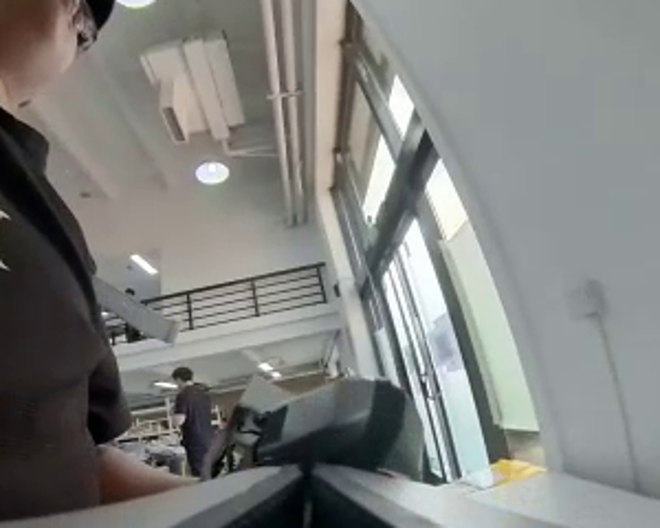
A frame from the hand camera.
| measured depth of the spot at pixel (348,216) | 4.93 m |
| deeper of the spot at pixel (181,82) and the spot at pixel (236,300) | The spot at pixel (236,300) |
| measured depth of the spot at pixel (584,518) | 0.56 m |
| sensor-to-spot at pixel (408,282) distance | 2.98 m |
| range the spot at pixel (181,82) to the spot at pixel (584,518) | 4.98 m |
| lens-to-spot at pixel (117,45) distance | 3.42 m |
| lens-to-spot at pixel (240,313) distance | 5.51 m |
